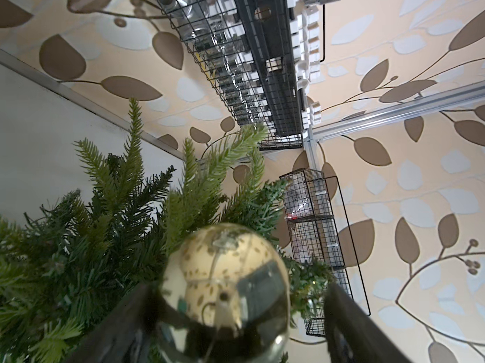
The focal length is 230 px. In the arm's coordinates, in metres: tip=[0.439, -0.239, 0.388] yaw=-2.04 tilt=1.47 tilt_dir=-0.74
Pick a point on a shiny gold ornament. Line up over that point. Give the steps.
Shiny gold ornament: at (227, 291)
Going straight down, the gripper lands at: (45, 325)
Error right in the image ≈ -0.028 m (measured parallel to the ground, though from here the point appears right of the landing spot)
Error up in the image ≈ -0.009 m (measured parallel to the ground, though from here the point appears above the landing spot)
Image right, in the arm's axes = (cos(yaw), sin(yaw)) = (cos(-2.04), sin(-2.04)) = (-0.452, -0.892)
Image up, in the arm's axes = (-sin(yaw), cos(yaw)) = (0.892, -0.452)
Move = error right × image right + error up × image up = -0.028 × (-0.452, -0.892) + (-0.009) × (0.892, -0.452) = (0.005, 0.029) m
New position = tip + move = (0.439, -0.239) + (0.005, 0.029) = (0.444, -0.210) m
Length of the move = √(0.005² + 0.029²) = 0.029 m
Lined up to begin with (within 0.02 m)? 0.029 ≥ 0.02, so no
